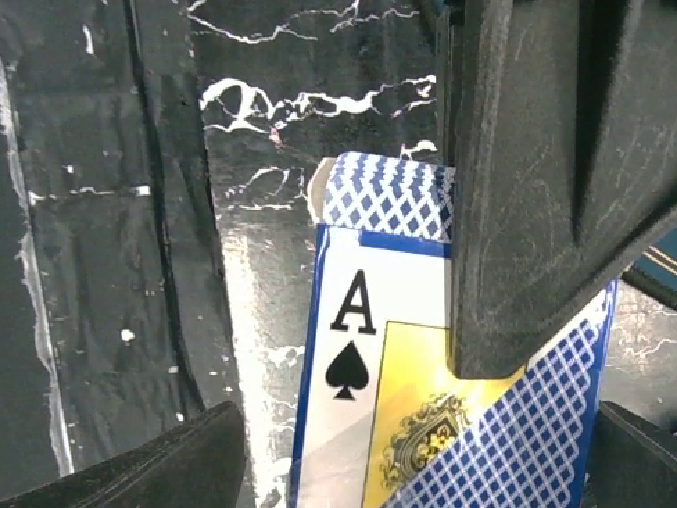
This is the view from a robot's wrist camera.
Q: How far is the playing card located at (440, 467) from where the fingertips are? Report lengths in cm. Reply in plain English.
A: 2.3 centimetres away.
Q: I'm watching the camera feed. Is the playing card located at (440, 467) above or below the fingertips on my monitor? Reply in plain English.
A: In the 2D image, the playing card located at (440, 467) is below the fingertips.
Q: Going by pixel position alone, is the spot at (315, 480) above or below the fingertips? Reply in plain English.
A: In the photo, the spot at (315, 480) is below the fingertips.
